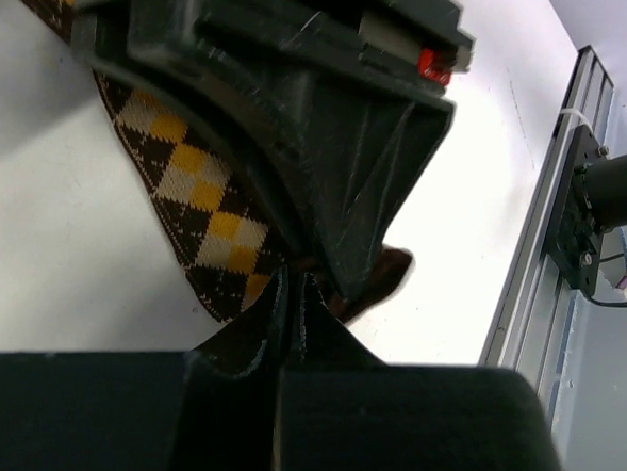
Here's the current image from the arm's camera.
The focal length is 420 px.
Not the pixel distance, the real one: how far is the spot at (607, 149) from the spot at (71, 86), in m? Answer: 0.505m
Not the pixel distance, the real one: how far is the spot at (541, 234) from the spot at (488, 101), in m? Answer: 0.120m
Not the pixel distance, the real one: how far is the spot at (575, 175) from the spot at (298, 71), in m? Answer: 0.385m
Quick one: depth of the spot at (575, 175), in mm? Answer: 390mm
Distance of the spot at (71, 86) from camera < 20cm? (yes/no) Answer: Yes
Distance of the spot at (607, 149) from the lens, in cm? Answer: 44.7cm
